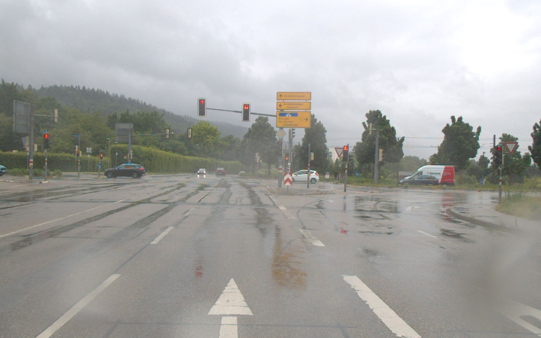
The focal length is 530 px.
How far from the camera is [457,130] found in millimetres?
68800

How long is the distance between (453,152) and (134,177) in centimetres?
4037

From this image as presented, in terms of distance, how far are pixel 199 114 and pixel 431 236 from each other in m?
28.7

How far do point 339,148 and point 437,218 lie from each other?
20.2m

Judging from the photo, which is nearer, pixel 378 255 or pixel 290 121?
pixel 378 255

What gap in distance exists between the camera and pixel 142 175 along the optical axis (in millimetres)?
61068

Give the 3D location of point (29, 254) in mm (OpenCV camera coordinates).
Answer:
(-4067, 1375, 8895)

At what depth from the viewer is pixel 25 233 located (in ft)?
37.6

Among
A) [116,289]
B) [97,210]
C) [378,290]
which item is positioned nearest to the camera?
[116,289]

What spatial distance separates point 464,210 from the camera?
23389mm

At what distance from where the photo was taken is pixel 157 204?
67.7 ft

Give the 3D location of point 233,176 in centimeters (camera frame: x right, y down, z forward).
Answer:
(-281, 56, 4012)

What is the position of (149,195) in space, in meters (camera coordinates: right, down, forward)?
(-5.89, 1.23, 25.73)

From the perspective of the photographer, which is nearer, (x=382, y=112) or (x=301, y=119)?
(x=301, y=119)

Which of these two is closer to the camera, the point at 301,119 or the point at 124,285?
the point at 124,285

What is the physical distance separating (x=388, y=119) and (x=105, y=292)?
70592 millimetres

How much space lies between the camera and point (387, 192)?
41.9 meters

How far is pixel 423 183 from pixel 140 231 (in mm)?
42424

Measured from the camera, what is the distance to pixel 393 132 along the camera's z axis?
73.1 meters

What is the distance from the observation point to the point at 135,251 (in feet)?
31.0

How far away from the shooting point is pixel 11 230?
11929 mm

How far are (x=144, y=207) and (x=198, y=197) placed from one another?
23.0ft

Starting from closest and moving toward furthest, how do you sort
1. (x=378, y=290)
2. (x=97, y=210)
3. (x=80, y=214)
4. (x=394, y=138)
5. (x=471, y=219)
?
1. (x=378, y=290)
2. (x=80, y=214)
3. (x=97, y=210)
4. (x=471, y=219)
5. (x=394, y=138)
